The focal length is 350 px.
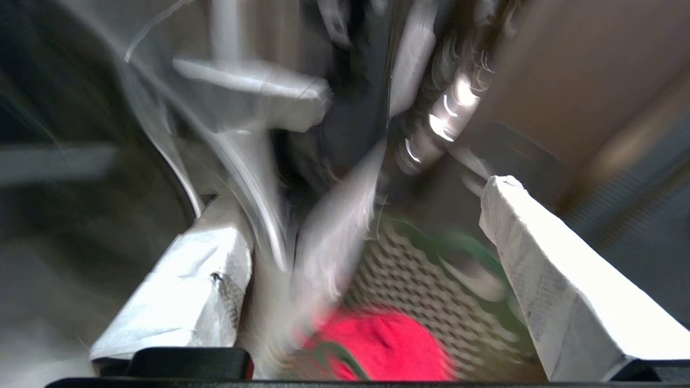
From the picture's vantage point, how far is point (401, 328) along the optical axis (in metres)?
0.61

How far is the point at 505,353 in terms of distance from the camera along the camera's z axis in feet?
1.77

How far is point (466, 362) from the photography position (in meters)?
0.57

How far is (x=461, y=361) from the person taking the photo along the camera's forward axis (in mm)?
571

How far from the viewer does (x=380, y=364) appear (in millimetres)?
581
